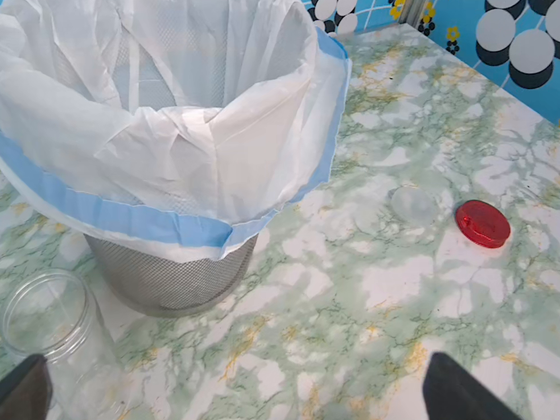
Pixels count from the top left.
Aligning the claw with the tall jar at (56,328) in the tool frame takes 10.4 centimeters to the left and 9.9 centimeters down.
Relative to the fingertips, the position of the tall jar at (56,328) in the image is higher.
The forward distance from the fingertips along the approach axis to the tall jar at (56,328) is 9.7 centimeters.
